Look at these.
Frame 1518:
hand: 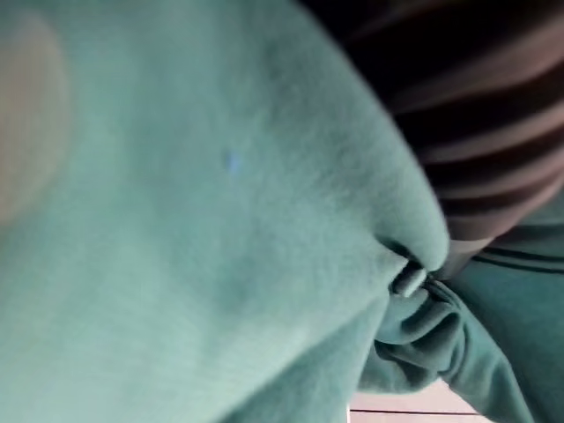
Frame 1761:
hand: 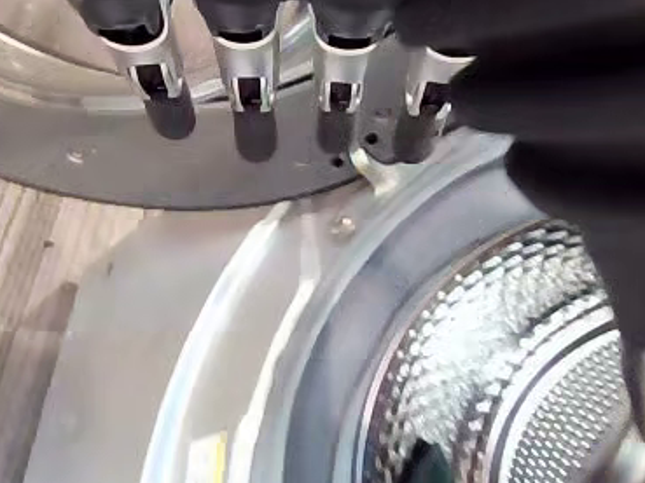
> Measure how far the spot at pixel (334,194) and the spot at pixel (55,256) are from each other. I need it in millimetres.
345 mm.
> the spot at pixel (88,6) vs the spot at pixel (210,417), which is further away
The spot at pixel (210,417).
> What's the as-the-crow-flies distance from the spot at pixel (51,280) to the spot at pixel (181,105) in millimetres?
402 mm.
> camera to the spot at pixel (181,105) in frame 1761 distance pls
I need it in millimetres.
162 mm.
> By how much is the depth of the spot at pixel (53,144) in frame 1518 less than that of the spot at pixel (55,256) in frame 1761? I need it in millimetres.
460 mm.
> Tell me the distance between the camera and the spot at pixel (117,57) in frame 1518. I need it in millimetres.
60 mm.
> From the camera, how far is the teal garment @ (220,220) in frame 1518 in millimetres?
58 mm.
